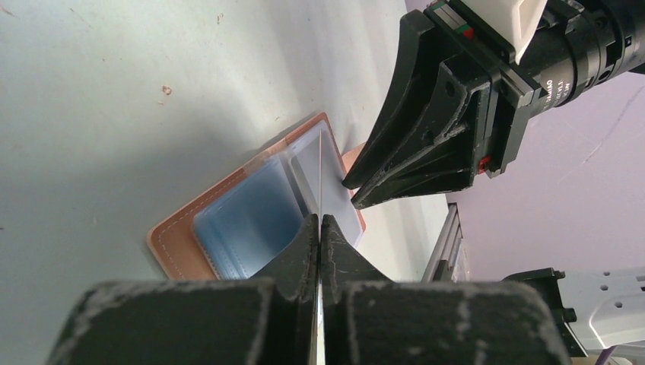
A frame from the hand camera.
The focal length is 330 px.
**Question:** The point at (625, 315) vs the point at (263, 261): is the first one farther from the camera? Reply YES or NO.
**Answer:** YES.

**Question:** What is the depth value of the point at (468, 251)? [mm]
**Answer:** 707 mm.

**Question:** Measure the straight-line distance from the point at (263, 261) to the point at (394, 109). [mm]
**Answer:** 118 mm.

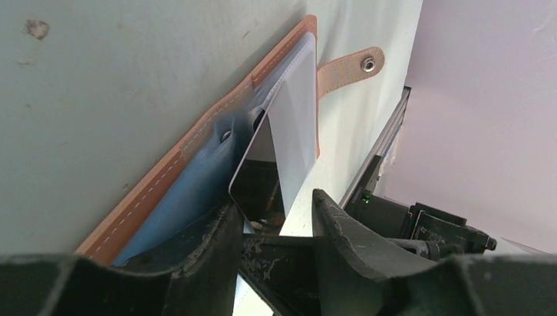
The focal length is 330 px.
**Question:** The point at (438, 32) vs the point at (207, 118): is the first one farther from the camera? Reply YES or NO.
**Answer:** YES.

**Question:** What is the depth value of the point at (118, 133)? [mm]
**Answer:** 89 mm.

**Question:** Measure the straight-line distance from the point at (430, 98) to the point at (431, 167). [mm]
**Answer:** 158 mm.

